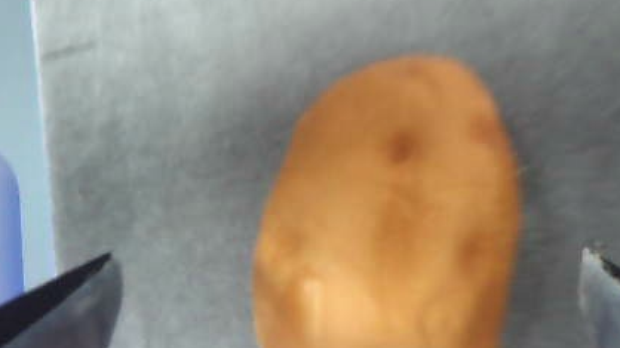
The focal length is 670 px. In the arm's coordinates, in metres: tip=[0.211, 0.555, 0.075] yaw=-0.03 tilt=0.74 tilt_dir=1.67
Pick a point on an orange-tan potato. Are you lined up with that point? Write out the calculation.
Orange-tan potato: at (389, 249)
Where the gripper would land, going straight down: (367, 277)
Gap right in the image ≈ 0.004 m
Gap up in the image ≈ 0.006 m
Image right, in the arm's axes = (cos(yaw), sin(yaw)) = (cos(-0.03), sin(-0.03)) = (1.000, -0.030)
Image up, in the arm's axes = (-sin(yaw), cos(yaw)) = (0.030, 1.000)
Move = gap right · image right + gap up · image up = 0.004 · (1.000, -0.030) + 0.006 · (0.030, 1.000) = (0.004, 0.006) m
Target = tip + move = (0.211, 0.555) + (0.004, 0.006) = (0.215, 0.561) m
Length of the move = √(0.004² + 0.006²) = 0.007 m
Lined up (within 0.02 m)? 0.007 < 0.02, so yes
